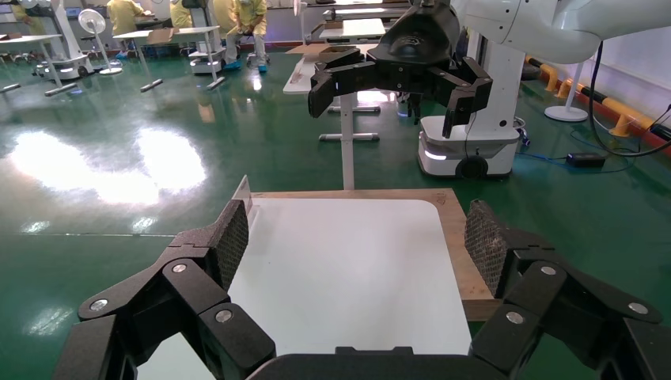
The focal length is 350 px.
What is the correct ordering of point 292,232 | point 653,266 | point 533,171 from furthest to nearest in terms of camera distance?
point 533,171, point 653,266, point 292,232

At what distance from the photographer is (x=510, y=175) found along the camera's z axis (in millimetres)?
1970

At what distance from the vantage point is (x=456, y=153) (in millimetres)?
1839

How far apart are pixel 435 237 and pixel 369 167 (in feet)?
4.698

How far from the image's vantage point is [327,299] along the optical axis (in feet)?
2.108

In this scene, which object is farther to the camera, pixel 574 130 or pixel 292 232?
pixel 574 130

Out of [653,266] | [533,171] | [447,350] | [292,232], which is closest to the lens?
[447,350]

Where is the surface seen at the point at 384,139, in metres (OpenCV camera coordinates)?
(0.348, -0.389, 2.467)

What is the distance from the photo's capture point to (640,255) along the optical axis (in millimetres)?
1492

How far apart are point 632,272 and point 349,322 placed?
1.456 metres

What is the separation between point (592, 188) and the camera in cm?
189.4

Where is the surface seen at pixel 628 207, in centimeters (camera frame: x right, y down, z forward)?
(151.5, 6.7, 176.6)

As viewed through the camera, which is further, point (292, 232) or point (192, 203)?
point (192, 203)

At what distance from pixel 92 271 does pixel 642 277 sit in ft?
7.792

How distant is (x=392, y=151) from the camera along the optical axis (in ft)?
7.683

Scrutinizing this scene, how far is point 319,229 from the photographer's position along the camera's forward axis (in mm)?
795

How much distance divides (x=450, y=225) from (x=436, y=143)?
1.820 feet

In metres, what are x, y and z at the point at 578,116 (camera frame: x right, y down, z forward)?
(1.817, -0.580, 2.556)

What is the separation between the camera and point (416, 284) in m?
0.672

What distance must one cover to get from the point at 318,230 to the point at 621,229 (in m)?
1.633

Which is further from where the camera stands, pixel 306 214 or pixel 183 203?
pixel 183 203

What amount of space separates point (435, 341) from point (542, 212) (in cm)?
143.4

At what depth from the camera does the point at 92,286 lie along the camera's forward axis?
150.0 cm
